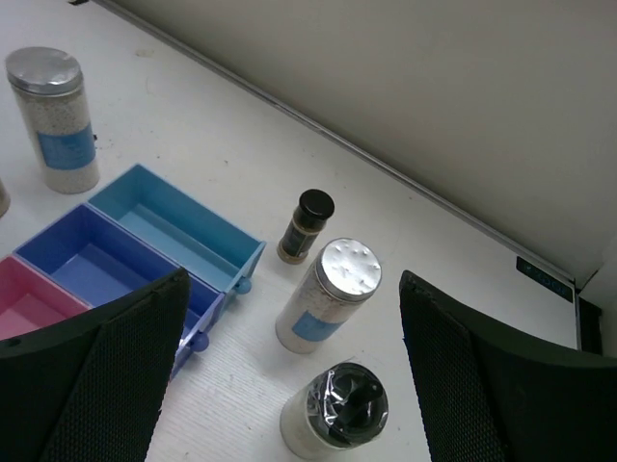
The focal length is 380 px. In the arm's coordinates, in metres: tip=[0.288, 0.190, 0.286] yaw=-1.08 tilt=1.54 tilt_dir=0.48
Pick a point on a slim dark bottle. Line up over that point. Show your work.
Slim dark bottle: pixel (313, 211)
Spot straight below the gripper: (215, 419)
Gap right in the image ≈ 0.063 m
Gap up in the image ≈ 0.191 m
Image right, in the arm's axes = (cos(yaw), sin(yaw)) = (cos(-1.08), sin(-1.08)) = (0.471, -0.882)
Image up, in the arm's axes = (-sin(yaw), cos(yaw)) = (0.882, 0.471)
Move = gap right × image right + gap up × image up = 0.063 × (0.471, -0.882) + 0.191 × (0.882, 0.471) = (0.198, 0.034) m
Goal = tip + move = (0.288, 0.190) + (0.198, 0.034) = (0.486, 0.224) m
Length of the move = √(0.198² + 0.034²) = 0.201 m
Lined up before the move (within 0.02 m)? 0.201 ≥ 0.02, so no
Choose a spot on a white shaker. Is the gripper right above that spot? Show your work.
White shaker: pixel (341, 279)
Spot straight below the gripper: (215, 419)
Gap right in the image ≈ 0.074 m
Gap up in the image ≈ 0.085 m
Image right, in the arm's axes = (cos(yaw), sin(yaw)) = (cos(-1.08), sin(-1.08)) = (0.471, -0.882)
Image up, in the arm's axes = (-sin(yaw), cos(yaw)) = (0.882, 0.471)
Move = gap right × image right + gap up × image up = 0.074 × (0.471, -0.882) + 0.085 × (0.882, 0.471) = (0.110, -0.025) m
Goal = tip + move = (0.288, 0.190) + (0.110, -0.025) = (0.398, 0.165) m
Length of the move = √(0.110² + (-0.025)²) = 0.113 m
Lined up (within 0.02 m)? 0.113 ≥ 0.02, so no
